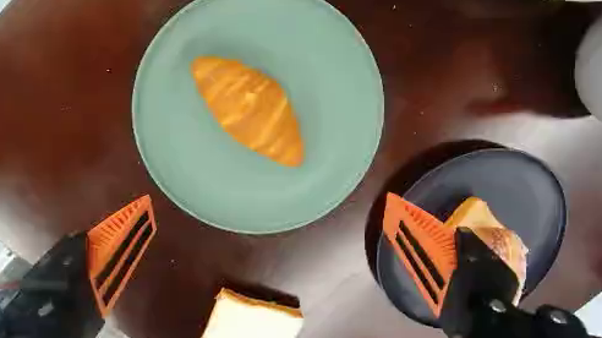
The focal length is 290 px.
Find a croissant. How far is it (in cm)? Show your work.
Location: (247, 102)
Edge pixels: (191, 70), (301, 139)
Apparent size = sqrt((301 - 191)^2 + (139 - 70)^2) = 130 px
Real size ≈ 12.6 cm
Depth = focal length * real size / apparent size = 290 * 12.6 / 130 = 28.1 cm
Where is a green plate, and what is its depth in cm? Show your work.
Location: (274, 27)
Edge pixels: (169, 196), (347, 19)
Apparent size = sqrt((347 - 169)^2 + (196 - 19)^2) = 251 px
Real size ≈ 25.9 cm
Depth = focal length * real size / apparent size = 290 * 25.9 / 251 = 29.9 cm
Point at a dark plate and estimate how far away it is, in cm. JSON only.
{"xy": [521, 190], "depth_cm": 36.3}
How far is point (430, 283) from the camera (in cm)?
13.1
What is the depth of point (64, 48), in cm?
28.5
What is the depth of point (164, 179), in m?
0.313
